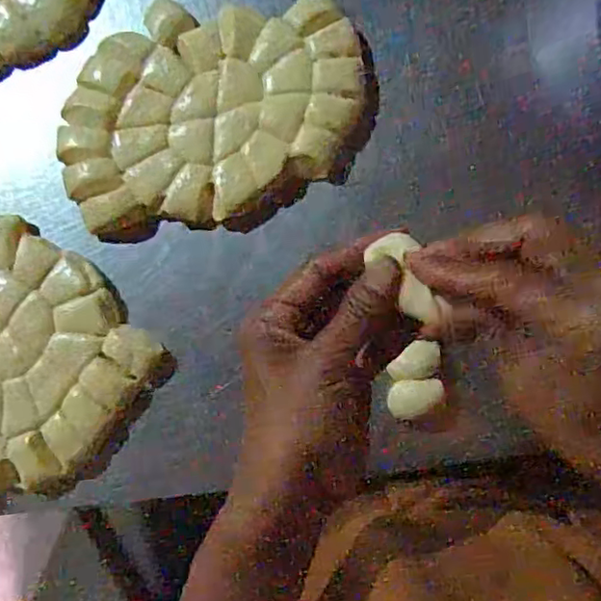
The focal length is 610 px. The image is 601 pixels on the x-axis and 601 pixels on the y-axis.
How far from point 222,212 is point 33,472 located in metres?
0.265

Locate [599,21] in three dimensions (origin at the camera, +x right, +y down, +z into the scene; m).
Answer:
(0.231, -0.212, 0.488)

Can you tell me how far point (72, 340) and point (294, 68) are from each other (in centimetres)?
27.7

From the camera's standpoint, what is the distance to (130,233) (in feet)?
1.668

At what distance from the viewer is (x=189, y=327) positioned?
0.503 meters

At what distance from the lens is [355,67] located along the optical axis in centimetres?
48.7

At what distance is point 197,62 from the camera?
1.648ft

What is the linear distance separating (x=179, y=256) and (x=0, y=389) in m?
0.182

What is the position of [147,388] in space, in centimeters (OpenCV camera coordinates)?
(-12.7, 7.5, 50.0)

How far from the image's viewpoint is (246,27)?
497 mm

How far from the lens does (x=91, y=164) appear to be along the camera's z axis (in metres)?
0.506

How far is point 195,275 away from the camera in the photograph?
1.655ft

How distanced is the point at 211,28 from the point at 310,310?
297mm

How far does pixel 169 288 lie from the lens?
502mm

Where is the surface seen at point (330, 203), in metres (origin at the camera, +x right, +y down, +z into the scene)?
(0.024, -0.076, 0.501)

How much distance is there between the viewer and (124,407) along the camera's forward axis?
0.498 metres

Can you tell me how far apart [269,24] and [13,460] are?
1.327 ft

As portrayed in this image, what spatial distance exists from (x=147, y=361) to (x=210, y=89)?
0.222 metres
